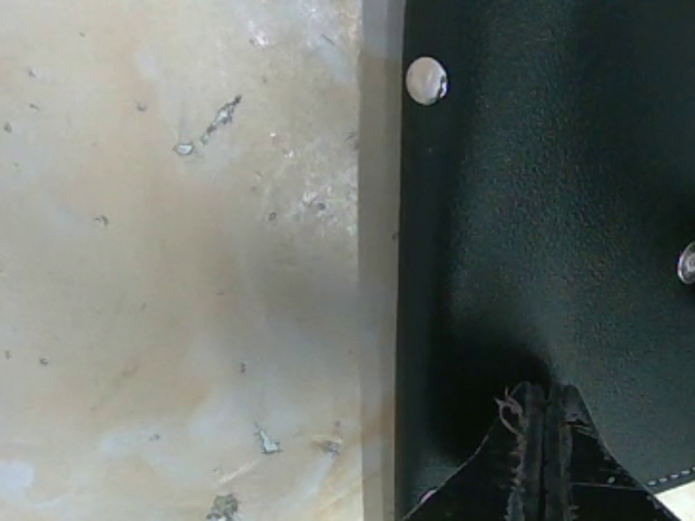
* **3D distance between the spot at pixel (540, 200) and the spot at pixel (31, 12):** 76 millimetres
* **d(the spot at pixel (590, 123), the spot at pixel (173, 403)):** 80 millimetres
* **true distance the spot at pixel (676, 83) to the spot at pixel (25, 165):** 100 millimetres
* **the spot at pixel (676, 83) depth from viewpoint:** 136 millimetres
